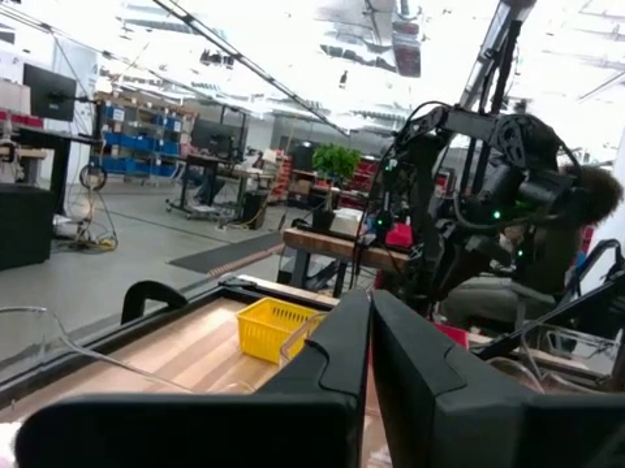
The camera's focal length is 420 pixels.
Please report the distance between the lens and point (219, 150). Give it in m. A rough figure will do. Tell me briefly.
Along the camera's viewing axis, point (219, 150) is 5.9 m out.
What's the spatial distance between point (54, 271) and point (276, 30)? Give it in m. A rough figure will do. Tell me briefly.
A string stretched from point (54, 271) to point (276, 30) would measure 4.0 m.
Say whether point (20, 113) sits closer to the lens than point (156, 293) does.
no
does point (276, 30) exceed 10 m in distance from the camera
no
